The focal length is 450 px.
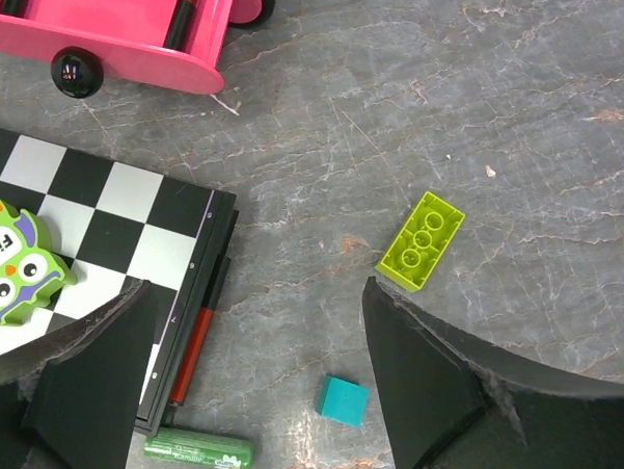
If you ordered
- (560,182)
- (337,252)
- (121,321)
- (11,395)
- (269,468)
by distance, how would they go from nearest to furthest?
(11,395) → (121,321) → (269,468) → (337,252) → (560,182)

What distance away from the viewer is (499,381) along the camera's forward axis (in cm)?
7.1

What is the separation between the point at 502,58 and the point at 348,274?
226 mm

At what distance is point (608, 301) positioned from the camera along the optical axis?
34.5 centimetres

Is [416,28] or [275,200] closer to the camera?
[275,200]

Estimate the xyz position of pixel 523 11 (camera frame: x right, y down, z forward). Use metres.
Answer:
(0.179, -0.190, 0.406)

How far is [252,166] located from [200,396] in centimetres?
17.1

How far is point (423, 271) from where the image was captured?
31.9cm

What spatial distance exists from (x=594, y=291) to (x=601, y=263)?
2.3 centimetres

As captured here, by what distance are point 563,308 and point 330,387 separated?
18.2 centimetres

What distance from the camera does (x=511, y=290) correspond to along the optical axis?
33.9cm

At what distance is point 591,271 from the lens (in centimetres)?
35.0

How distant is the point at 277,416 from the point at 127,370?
0.208 m

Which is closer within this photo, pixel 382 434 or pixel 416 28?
pixel 382 434

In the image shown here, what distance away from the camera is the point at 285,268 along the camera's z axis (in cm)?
32.5

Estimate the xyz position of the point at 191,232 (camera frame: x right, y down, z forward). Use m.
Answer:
(-0.079, -0.001, 0.287)

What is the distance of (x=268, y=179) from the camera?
0.342 meters

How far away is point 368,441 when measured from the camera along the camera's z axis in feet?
0.989

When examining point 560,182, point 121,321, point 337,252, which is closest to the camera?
point 121,321

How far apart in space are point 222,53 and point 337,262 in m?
0.196

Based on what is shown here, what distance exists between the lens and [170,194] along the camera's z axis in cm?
29.2

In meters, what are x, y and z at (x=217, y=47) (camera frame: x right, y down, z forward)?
(-0.056, -0.110, 0.260)

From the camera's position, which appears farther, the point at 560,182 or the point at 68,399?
the point at 560,182
